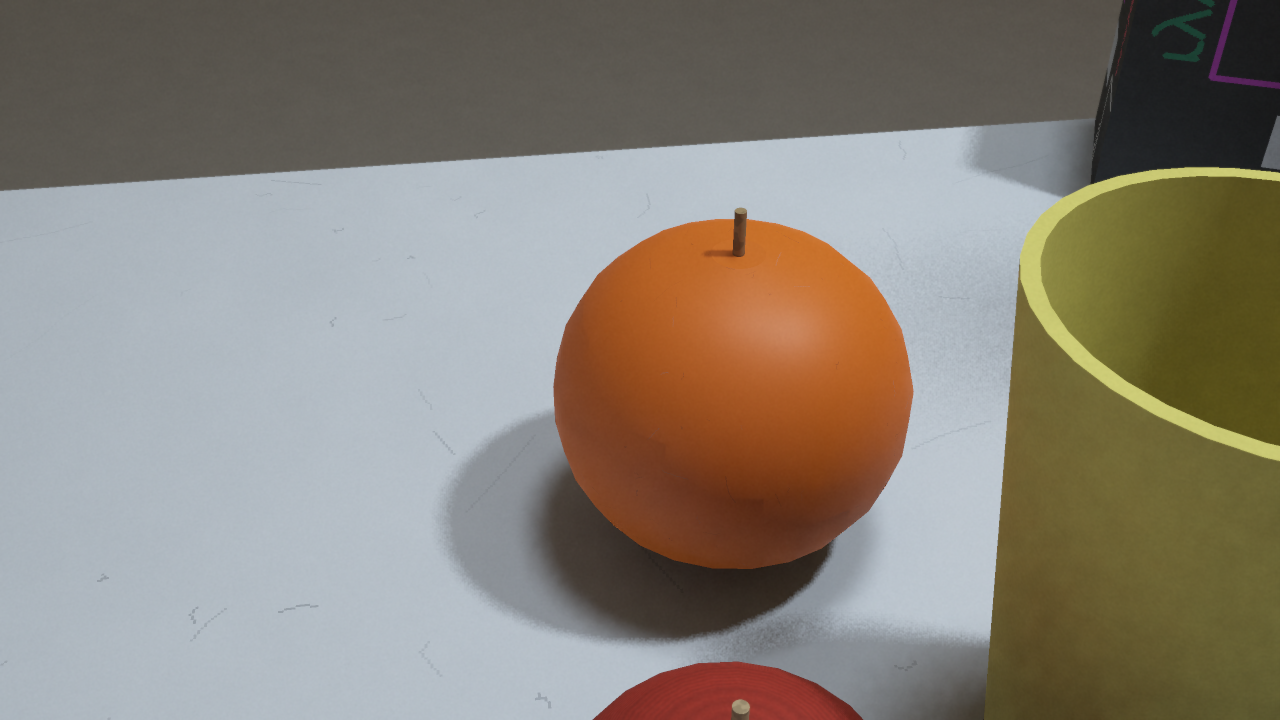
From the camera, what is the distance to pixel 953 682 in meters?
0.27

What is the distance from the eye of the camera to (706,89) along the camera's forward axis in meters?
2.25

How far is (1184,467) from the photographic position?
169 millimetres

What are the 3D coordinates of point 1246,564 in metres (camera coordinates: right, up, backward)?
(0.081, -0.027, -0.174)

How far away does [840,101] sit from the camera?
87.01 inches

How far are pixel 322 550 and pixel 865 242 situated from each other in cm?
19.6

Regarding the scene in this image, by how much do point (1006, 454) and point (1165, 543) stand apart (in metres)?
0.04

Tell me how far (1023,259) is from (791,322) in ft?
0.22

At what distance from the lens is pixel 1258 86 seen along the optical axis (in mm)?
387

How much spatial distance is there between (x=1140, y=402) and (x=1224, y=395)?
0.08 metres

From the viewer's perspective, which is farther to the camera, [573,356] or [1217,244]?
[573,356]

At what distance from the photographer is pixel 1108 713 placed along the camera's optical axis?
0.21 m

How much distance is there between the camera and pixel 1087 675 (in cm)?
20.6

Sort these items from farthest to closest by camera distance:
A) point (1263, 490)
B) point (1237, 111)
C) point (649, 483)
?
1. point (1237, 111)
2. point (649, 483)
3. point (1263, 490)

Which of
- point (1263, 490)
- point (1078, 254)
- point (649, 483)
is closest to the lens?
point (1263, 490)

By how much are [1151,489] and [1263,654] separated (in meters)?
0.03

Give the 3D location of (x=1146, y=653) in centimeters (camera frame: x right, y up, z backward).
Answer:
(7.5, -4.4, -19.4)

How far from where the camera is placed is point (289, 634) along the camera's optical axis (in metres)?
0.28

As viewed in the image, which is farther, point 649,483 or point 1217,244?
point 649,483

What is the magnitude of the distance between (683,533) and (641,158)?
21.3 centimetres

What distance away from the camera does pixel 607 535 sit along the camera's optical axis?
0.30 meters

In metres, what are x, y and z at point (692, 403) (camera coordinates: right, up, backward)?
(0.010, -0.008, -0.252)

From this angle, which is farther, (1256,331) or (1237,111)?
(1237,111)
